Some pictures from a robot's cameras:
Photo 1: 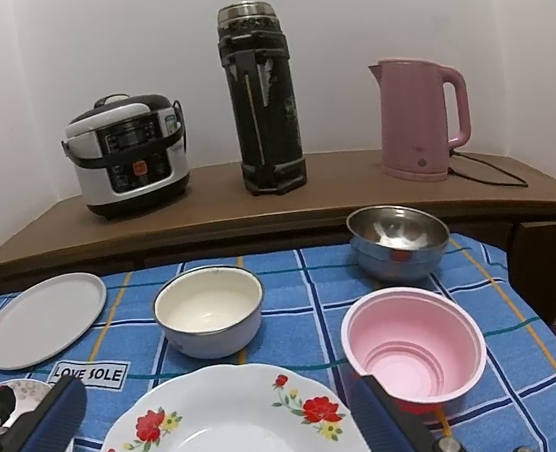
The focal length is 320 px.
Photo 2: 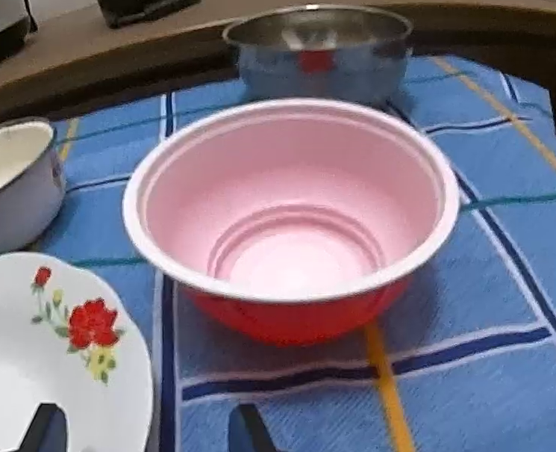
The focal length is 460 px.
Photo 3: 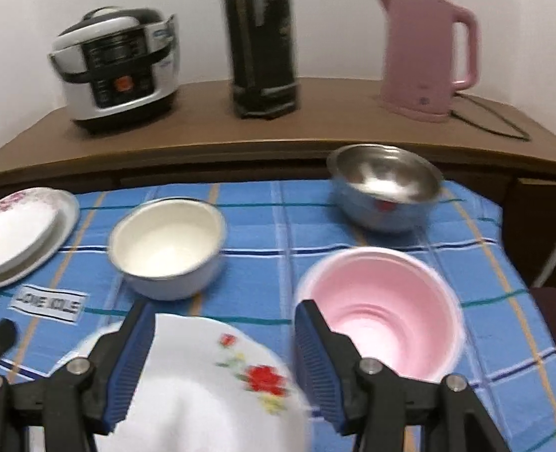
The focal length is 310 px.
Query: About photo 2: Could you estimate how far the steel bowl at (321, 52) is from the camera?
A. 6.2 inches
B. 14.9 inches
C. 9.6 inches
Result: C
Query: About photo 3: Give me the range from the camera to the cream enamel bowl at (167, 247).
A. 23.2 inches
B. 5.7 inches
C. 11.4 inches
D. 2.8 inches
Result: C
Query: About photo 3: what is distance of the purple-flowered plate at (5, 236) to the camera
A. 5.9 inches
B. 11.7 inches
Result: B
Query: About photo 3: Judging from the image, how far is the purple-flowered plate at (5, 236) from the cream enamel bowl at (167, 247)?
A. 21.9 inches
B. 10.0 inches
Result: B
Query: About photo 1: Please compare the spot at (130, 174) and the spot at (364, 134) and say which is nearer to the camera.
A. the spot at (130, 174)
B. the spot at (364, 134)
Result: A
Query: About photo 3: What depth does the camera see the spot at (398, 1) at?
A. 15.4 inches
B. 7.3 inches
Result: A
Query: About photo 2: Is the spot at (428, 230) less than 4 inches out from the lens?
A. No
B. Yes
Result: A
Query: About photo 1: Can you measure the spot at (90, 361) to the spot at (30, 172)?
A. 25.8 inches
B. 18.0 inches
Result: A
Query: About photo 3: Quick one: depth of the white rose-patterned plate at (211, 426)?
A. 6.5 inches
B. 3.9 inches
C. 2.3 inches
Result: A
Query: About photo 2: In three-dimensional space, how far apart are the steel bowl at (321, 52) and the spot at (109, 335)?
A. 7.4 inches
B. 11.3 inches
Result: A
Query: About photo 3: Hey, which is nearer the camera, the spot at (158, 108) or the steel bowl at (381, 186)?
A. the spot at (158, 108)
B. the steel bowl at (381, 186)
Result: B
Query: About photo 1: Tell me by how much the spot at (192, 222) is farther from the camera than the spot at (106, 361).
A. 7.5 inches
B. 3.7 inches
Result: A
